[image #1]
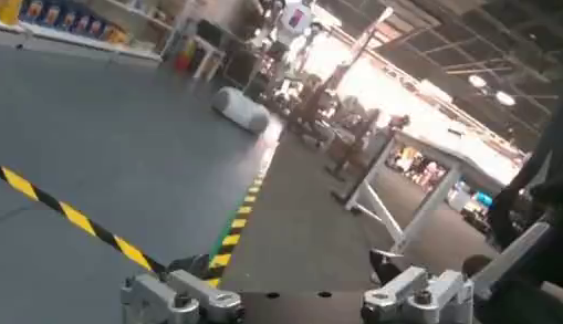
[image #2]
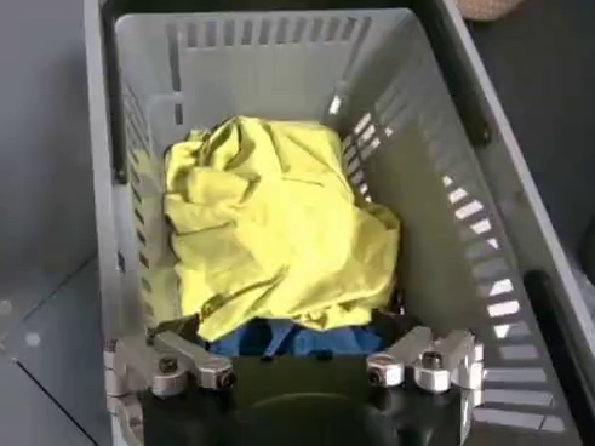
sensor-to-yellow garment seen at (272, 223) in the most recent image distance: 0.400 meters
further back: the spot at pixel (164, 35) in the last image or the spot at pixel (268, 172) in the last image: the spot at pixel (268, 172) in the last image
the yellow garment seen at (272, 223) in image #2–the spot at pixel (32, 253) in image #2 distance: 0.261 meters
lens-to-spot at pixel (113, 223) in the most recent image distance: 0.229 meters
